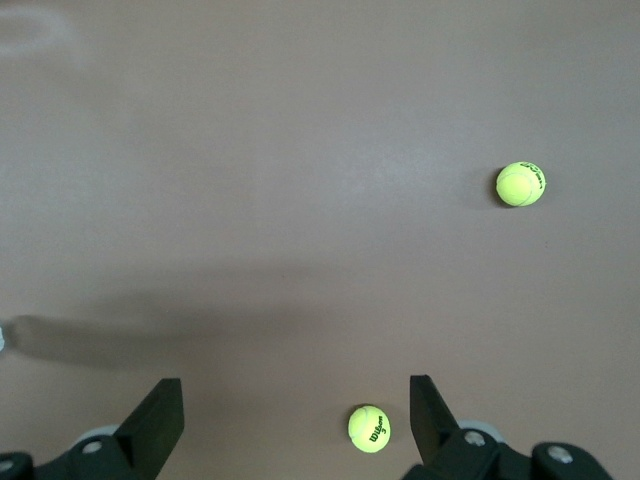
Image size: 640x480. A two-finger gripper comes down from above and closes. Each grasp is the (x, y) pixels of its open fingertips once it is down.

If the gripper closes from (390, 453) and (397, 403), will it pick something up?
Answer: No

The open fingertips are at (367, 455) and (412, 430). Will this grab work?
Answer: No

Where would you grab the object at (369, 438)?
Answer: [[343, 429], [395, 422]]

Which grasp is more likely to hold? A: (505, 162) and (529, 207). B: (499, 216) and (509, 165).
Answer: A

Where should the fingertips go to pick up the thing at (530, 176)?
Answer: [[515, 156], [519, 211]]

